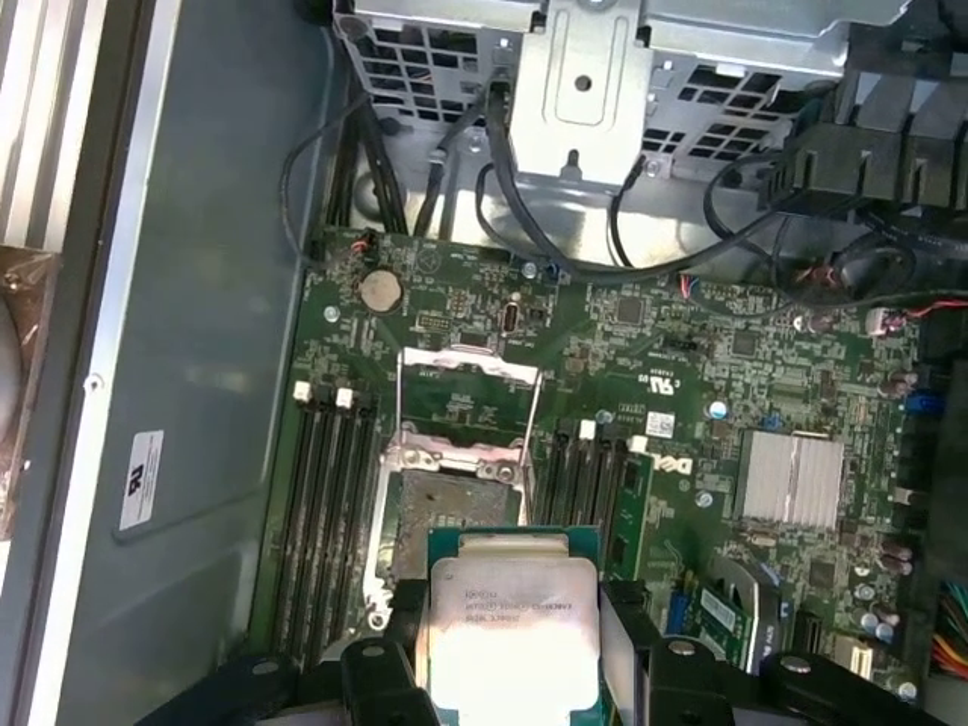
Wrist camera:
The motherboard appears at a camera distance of 292mm.
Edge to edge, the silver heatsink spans 46mm.
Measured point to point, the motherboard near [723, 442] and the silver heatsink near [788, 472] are 32mm apart.
